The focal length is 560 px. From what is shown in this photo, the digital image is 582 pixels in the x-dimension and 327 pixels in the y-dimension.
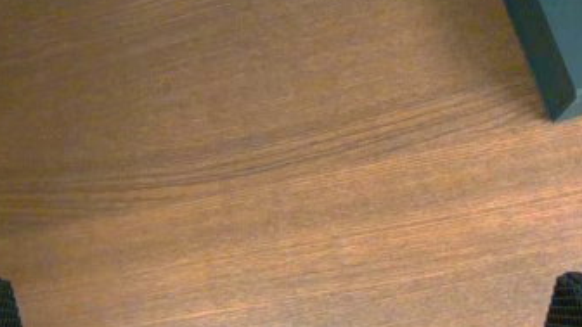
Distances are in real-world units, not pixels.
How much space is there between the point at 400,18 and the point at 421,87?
0.213ft

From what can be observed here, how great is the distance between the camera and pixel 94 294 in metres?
0.506

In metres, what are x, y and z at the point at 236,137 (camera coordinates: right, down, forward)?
(-0.048, -0.024, 0.497)

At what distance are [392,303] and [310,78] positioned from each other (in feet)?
0.645

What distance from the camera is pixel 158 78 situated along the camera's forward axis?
52.3 cm

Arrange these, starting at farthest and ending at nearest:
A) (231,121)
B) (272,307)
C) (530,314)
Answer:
1. (231,121)
2. (272,307)
3. (530,314)

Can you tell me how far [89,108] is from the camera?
21.05 inches

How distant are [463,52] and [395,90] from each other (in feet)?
0.210

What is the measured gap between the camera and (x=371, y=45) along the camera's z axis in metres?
0.482

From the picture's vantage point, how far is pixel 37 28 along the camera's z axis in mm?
562

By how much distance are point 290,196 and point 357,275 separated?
0.276 ft

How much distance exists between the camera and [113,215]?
512mm

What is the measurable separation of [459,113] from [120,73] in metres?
0.314

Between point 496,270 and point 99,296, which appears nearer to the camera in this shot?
point 496,270

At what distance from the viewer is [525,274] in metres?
0.431

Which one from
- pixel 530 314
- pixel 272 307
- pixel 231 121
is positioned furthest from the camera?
pixel 231 121

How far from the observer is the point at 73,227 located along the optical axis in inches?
20.46

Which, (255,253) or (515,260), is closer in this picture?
(515,260)

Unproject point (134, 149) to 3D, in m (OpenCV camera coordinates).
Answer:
(-0.144, -0.013, 0.518)

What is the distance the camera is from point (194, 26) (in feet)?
1.712

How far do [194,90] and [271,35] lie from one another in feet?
0.283

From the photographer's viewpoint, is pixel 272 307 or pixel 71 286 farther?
pixel 71 286

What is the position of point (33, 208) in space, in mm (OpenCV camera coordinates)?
(-242, 42, 532)
